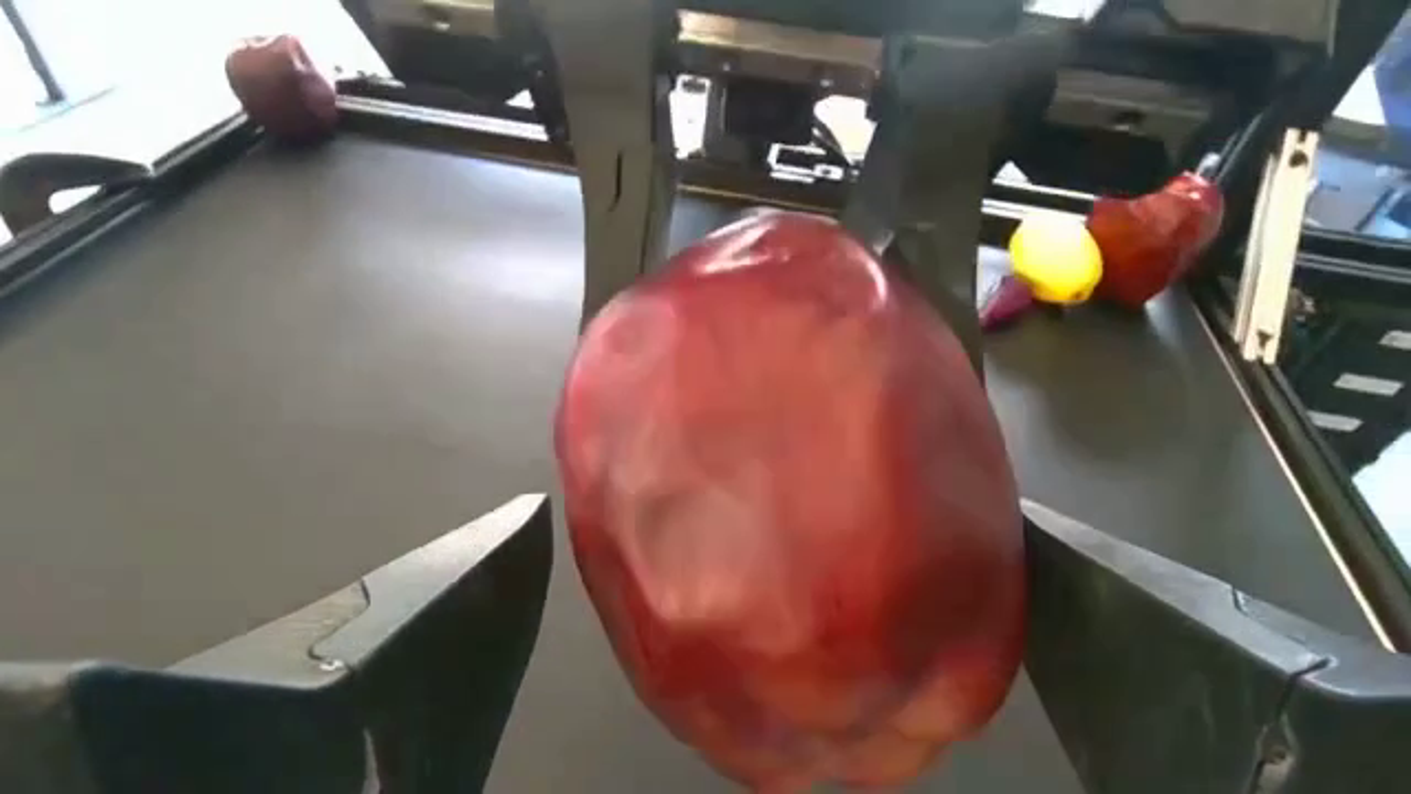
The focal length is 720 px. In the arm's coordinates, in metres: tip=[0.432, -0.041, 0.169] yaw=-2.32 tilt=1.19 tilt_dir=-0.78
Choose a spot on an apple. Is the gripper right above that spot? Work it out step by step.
Apple: at (785, 486)
Where the gripper would land: (777, 528)
Error right in the image ≈ -0.004 m
Error up in the image ≈ -0.013 m, after correcting for the viewing angle (in raw pixels, the point is above the landing spot)
Image right, in the arm's axes = (cos(yaw), sin(yaw)) = (cos(-2.32), sin(-2.32)) = (-0.681, -0.732)
Image up, in the arm's axes = (-sin(yaw), cos(yaw)) = (0.732, -0.681)
Move = error right × image right + error up × image up = -0.004 × (-0.681, -0.732) + (-0.013) × (0.732, -0.681) = (-0.007, 0.012) m
New position = tip + move = (0.432, -0.041) + (-0.007, 0.012) = (0.425, -0.029) m
Distance to move = √((-0.007)² + 0.012²) = 0.014 m
Lined up (within 0.02 m)? 0.014 < 0.02, so yes
